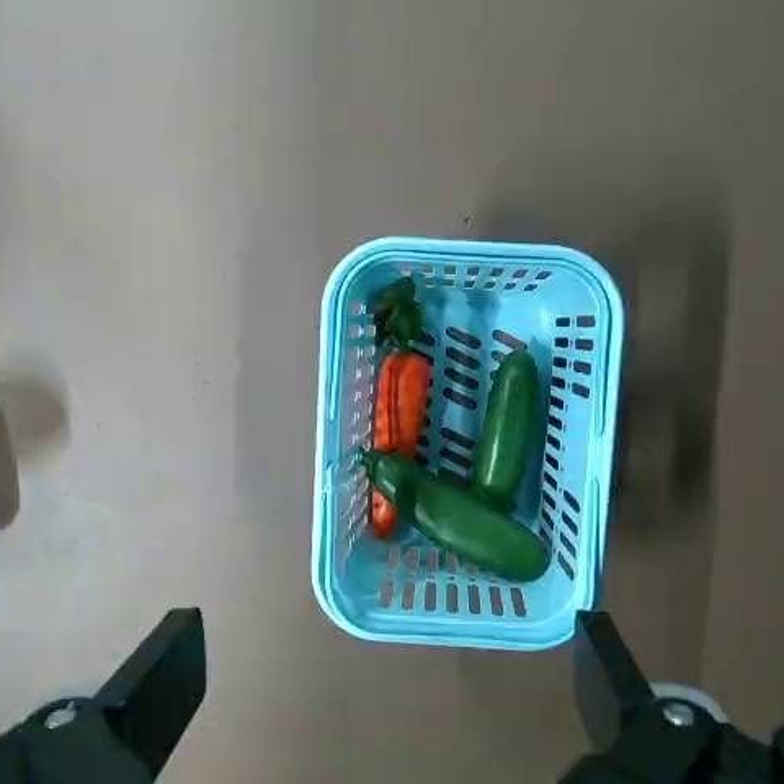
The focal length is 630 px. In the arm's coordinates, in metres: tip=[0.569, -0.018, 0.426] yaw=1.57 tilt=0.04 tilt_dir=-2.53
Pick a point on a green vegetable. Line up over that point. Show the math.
Green vegetable: at (485, 538)
Where the gripper would land: (432, 418)
Offset right in the picture: about 0.043 m
Offset up in the picture: about -0.088 m
Picture right, in the arm's axes = (cos(yaw), sin(yaw)) = (cos(1.57), sin(1.57)) = (0.001, 1.000)
Picture up, in the arm's axes = (-sin(yaw), cos(yaw)) = (-1.000, 0.001)
Move = offset right * picture right + offset up * picture up = 0.043 * (0.001, 1.000) + (-0.088) * (-1.000, 0.001) = (0.088, 0.043) m
Target = tip + move = (0.569, -0.018) + (0.088, 0.043) = (0.657, 0.025) m
Distance to move = sqrt(0.088^2 + 0.043^2) = 0.098 m
Already lined up (within 0.02 m)? 0.098 >= 0.02, so no
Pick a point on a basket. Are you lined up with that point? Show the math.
Basket: at (494, 298)
Where the gripper would land: (432, 418)
Offset right in the picture: about 0.054 m
Offset up in the picture: about 0.108 m
Picture right, in the arm's axes = (cos(yaw), sin(yaw)) = (cos(1.57), sin(1.57)) = (0.001, 1.000)
Picture up, in the arm's axes = (-sin(yaw), cos(yaw)) = (-1.000, 0.001)
Move = offset right * picture right + offset up * picture up = 0.054 * (0.001, 1.000) + 0.108 * (-1.000, 0.001) = (-0.108, 0.054) m
Target = tip + move = (0.569, -0.018) + (-0.108, 0.054) = (0.461, 0.036) m
Distance to move = sqrt((-0.108)^2 + 0.054^2) = 0.121 m
Lined up (within 0.02 m)? 0.121 >= 0.02, so no
